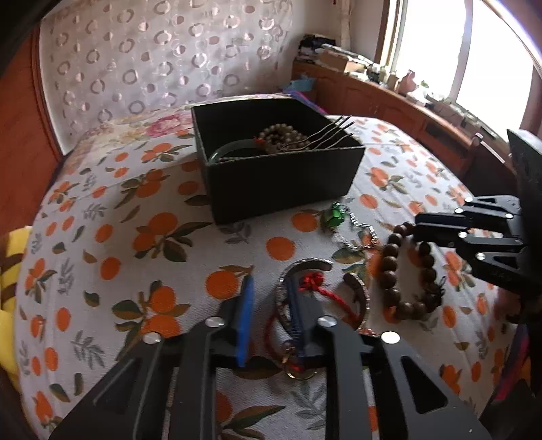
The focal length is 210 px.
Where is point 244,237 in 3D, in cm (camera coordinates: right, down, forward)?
(-1.9, 0.5, 15.5)

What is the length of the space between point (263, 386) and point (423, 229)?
0.17m

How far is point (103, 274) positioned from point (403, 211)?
0.29m

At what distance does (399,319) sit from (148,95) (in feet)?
7.01

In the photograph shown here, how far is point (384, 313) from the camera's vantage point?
123 mm

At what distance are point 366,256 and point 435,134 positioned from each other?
1280 mm

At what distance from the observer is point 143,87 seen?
125.6cm

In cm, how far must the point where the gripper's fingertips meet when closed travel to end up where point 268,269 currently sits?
1.3

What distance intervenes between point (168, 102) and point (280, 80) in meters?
1.15

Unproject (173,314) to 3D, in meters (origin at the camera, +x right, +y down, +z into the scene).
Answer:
(-0.061, 0.053, 0.114)

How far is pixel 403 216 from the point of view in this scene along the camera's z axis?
187 mm

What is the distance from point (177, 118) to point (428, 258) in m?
1.17

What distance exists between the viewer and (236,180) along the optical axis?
130 mm

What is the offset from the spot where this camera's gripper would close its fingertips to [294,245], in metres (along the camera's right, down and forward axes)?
(0.018, -0.024, 0.023)

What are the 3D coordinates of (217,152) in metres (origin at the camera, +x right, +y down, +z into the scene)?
(-0.055, -0.082, 0.202)

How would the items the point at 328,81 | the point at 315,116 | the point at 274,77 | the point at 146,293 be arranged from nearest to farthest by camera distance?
the point at 146,293
the point at 315,116
the point at 328,81
the point at 274,77

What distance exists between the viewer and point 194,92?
1.55m

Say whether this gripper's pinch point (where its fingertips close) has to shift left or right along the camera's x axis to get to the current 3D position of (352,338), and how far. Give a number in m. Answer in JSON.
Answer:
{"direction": "right", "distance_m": 0.030}

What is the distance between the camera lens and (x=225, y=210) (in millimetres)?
147

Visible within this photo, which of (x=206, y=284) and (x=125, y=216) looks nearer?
(x=206, y=284)

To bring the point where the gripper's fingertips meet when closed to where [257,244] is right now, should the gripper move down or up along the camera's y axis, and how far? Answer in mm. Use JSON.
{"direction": "up", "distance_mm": 25}

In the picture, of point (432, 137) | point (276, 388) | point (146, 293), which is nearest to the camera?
point (276, 388)

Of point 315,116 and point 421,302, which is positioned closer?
point 421,302

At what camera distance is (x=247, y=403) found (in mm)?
85

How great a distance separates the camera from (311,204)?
18.3 cm

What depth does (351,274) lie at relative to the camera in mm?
133
